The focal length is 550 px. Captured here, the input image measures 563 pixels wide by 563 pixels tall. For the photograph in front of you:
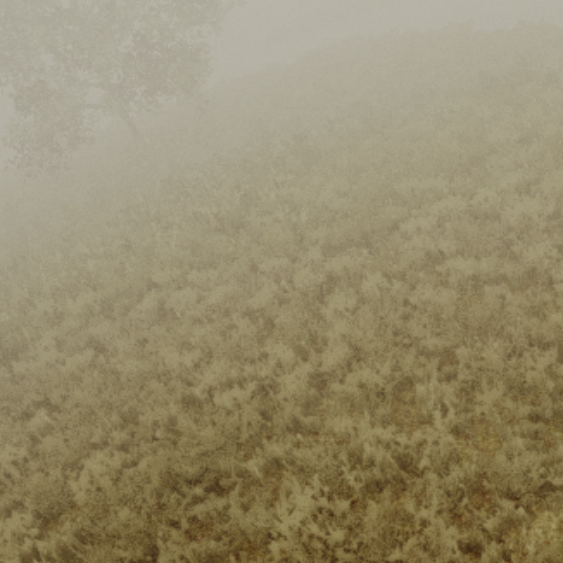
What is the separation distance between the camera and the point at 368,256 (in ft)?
26.1

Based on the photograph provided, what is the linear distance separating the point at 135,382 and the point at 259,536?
3739mm

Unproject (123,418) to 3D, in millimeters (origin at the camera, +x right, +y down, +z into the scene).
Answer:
(-2103, 1834, 7256)

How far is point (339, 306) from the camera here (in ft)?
23.8

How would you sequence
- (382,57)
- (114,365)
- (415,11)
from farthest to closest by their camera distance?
(415,11)
(382,57)
(114,365)

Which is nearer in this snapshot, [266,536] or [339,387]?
[266,536]

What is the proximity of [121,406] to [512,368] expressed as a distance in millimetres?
4804

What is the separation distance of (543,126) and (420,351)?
21.3 ft

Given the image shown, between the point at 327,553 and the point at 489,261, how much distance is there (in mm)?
4410

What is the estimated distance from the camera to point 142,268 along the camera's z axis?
10.9m

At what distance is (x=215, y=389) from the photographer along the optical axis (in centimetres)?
706

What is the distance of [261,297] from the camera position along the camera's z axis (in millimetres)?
8051

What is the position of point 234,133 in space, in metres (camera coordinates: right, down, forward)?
(-1.68, -5.17, 19.74)

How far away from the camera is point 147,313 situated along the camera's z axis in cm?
913

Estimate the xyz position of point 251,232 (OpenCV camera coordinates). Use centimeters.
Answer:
(-61, -97, 1113)

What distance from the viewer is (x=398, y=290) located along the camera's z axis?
7.43 m

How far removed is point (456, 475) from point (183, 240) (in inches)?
320

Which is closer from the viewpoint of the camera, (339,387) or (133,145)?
(339,387)

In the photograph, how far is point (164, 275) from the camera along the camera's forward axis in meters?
9.99

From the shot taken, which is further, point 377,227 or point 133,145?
point 133,145

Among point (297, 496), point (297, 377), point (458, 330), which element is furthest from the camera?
point (297, 377)

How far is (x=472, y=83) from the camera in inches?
566
